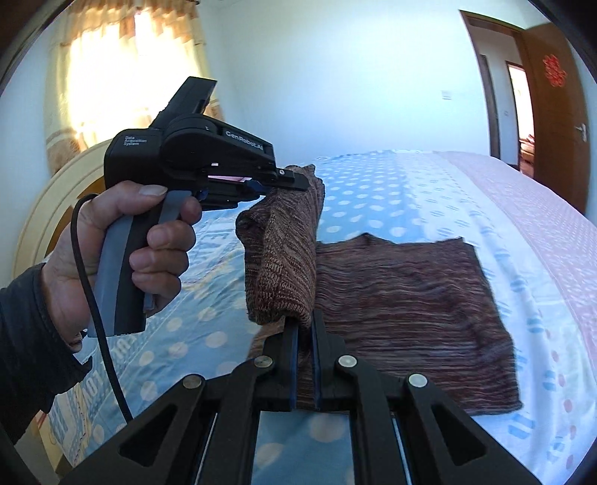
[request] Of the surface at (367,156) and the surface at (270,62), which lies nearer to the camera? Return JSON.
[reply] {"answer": "surface at (367,156)"}
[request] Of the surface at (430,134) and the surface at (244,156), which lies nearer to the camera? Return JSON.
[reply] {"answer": "surface at (244,156)"}
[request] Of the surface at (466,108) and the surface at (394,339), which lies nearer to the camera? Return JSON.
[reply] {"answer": "surface at (394,339)"}
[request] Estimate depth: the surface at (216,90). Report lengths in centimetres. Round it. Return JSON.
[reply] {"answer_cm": 157}
